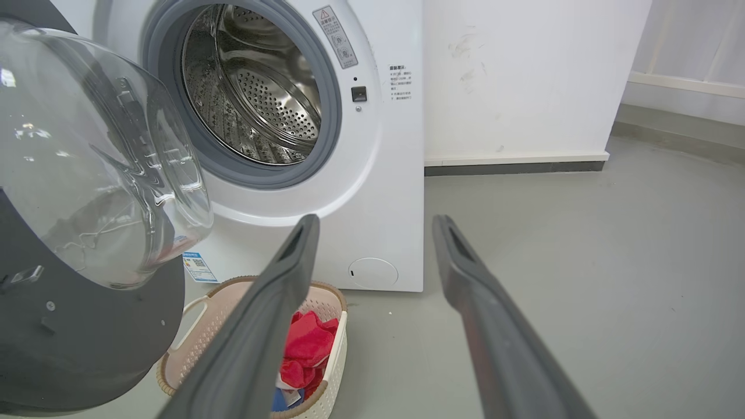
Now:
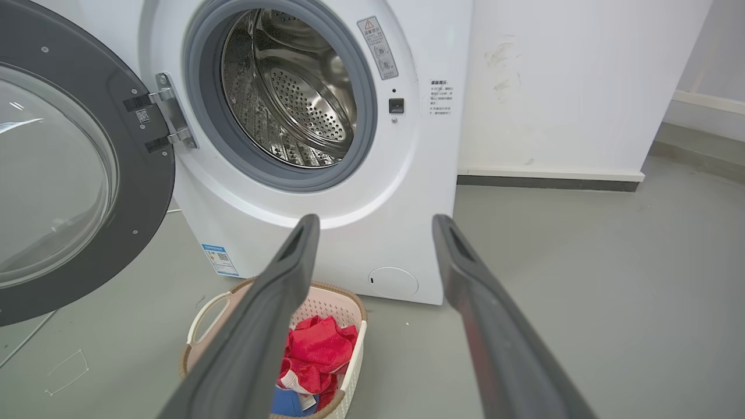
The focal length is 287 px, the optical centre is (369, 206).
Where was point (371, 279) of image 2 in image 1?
[351, 272]
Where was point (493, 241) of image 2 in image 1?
[470, 228]
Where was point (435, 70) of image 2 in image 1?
[394, 57]
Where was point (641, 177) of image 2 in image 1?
[606, 156]
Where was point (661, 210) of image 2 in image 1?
[626, 187]
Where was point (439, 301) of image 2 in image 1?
[419, 288]
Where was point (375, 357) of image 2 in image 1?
[360, 349]
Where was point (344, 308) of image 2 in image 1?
[325, 303]
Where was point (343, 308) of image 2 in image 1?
[324, 302]
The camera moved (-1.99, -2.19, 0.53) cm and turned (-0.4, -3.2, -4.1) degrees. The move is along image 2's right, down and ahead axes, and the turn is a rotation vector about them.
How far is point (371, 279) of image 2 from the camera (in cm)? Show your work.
Match in image 1: (351, 272)
Lens distortion: small
Without the rotation = (351, 272) rotated by (0.4, 3.2, 4.1) degrees = (362, 269)
Shift in y = 269 - 279 = -10 px
Pixels from centre = 269 - 206 = 63 px
Depth = (focal length × move down - pixels from centre × move ahead) / shift = (287 × (-2.19) - 63 × 0.53) / (-10) = (-628.53 - 33.39) / (-10) = -661.92 / (-10) = 66.2 cm
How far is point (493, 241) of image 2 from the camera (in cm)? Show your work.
Match in image 1: (470, 228)
Lens distortion: small
Without the rotation = (470, 228) rotated by (0.4, 3.2, 4.1) degrees = (486, 234)
Shift in x = 486 - 493 = -7 px, too small to triangulate
Estimated depth ≈ 86.1 cm
